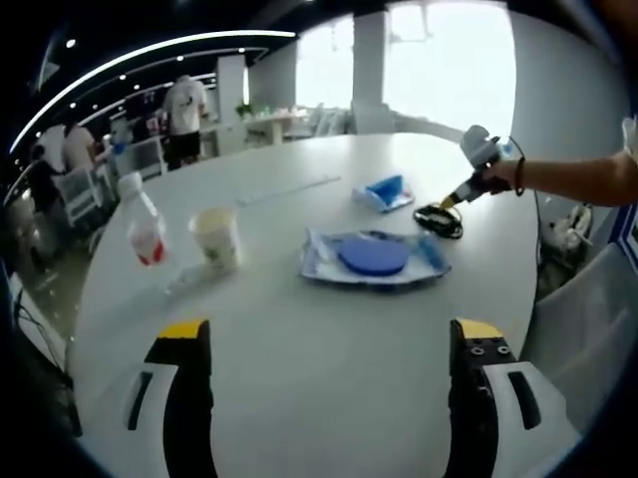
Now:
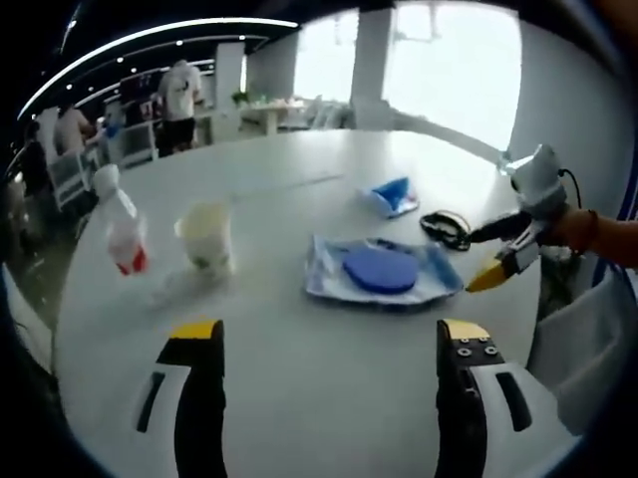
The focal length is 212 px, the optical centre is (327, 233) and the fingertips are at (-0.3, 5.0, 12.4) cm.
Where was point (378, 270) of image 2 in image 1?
[369, 256]
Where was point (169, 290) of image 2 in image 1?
[184, 281]
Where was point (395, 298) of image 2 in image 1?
[384, 279]
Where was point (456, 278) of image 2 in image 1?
[443, 260]
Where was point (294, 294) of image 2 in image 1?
[293, 279]
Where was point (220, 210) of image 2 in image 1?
[228, 210]
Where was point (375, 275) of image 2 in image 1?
[366, 260]
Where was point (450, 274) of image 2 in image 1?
[437, 257]
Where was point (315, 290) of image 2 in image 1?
[310, 274]
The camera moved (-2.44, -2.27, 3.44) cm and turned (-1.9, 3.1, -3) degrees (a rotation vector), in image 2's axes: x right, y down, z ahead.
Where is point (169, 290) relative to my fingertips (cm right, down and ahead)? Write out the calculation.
In image 1: (184, 281)
Lens distortion: too large to triangulate
Estimated depth ≈ 21.2 cm
Right of the camera ≈ -20.5 cm
Down from the camera ≈ 7.4 cm
Offset = (right, down, depth) − fingertips = (-20.5, 7.4, 21.2) − (-0.3, 5.0, 12.4) = (-20.2, 2.4, 8.8) cm
If I closed now, would that point be between the fingertips? no
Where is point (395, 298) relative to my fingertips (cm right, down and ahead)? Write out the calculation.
In image 1: (384, 279)
Lens distortion: too large to triangulate
Estimated depth ≈ 23.4 cm
Right of the camera ≈ 8.0 cm
Down from the camera ≈ 7.7 cm
Offset = (right, down, depth) − fingertips = (8.0, 7.7, 23.4) − (-0.3, 5.0, 12.4) = (8.3, 2.7, 11.0) cm
If I closed now, would that point be between the fingertips? no
